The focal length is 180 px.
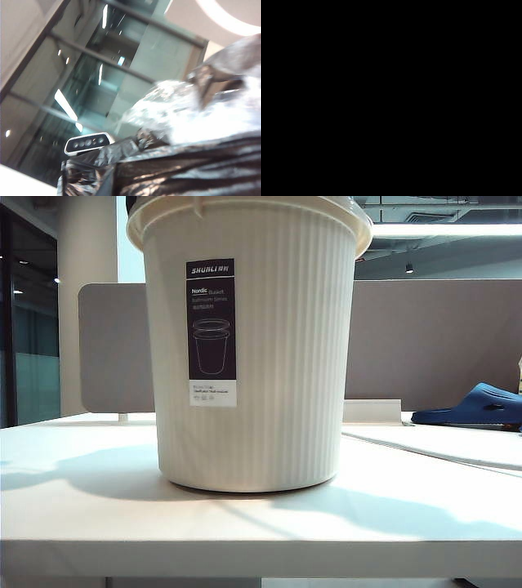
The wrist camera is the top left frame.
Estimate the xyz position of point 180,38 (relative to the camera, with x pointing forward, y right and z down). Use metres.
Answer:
(3.324, 0.857, -1.050)

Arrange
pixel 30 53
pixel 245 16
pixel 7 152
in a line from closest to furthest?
1. pixel 245 16
2. pixel 30 53
3. pixel 7 152

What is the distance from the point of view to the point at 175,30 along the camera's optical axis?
329.4 centimetres

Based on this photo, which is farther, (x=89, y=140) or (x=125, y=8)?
(x=125, y=8)

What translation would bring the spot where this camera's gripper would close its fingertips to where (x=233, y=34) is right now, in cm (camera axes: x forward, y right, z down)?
(59.3, 38.1, -26.9)

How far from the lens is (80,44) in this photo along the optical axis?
3.41 meters

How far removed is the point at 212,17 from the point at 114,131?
7.825ft

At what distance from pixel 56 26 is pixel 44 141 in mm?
2006

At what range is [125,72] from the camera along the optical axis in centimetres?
309.6

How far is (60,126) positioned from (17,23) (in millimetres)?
1878

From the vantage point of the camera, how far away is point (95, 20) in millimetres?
3543

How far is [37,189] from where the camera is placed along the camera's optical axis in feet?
2.90

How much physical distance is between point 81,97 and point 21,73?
1.13 metres

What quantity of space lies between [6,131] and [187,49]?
3288mm

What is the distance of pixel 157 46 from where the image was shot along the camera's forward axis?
321.8 cm

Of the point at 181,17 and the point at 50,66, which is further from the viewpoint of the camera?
the point at 50,66

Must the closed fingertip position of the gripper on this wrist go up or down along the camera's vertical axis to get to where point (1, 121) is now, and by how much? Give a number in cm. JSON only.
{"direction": "down", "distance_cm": 31.7}

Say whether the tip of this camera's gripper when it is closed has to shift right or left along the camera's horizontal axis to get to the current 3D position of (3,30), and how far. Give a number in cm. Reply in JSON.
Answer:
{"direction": "left", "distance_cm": 146.7}

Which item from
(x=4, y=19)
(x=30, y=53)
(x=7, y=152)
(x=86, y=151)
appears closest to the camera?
(x=86, y=151)

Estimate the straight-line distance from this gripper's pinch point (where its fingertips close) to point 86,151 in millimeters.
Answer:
207

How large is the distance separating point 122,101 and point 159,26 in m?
1.53

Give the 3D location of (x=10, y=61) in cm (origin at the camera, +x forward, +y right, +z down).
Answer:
(241.4, -159.3, -46.6)

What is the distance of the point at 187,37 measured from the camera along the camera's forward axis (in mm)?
3309

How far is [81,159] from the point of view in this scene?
7.44 inches

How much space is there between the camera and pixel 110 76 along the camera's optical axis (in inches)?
142.83

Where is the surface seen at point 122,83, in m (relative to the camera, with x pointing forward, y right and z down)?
(3.011, -0.168, -0.233)

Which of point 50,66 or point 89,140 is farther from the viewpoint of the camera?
point 50,66
